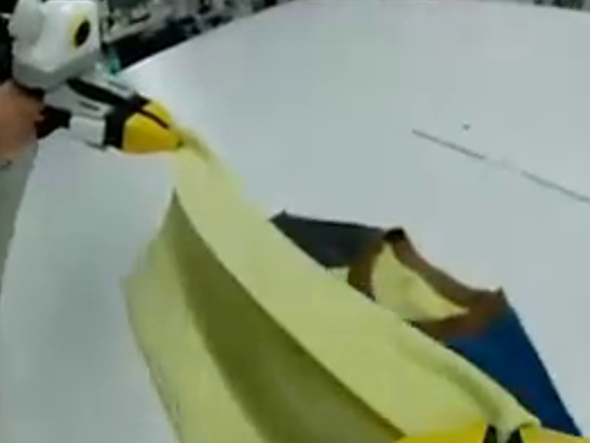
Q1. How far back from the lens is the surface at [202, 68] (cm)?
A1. 120.7 cm

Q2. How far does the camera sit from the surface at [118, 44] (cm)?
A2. 500.7 cm

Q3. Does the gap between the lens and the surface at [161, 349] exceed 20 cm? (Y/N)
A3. Y

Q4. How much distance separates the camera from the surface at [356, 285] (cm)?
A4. 34.6 cm

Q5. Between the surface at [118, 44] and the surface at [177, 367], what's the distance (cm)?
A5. 550.0 cm

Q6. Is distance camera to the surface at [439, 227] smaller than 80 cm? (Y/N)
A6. Y

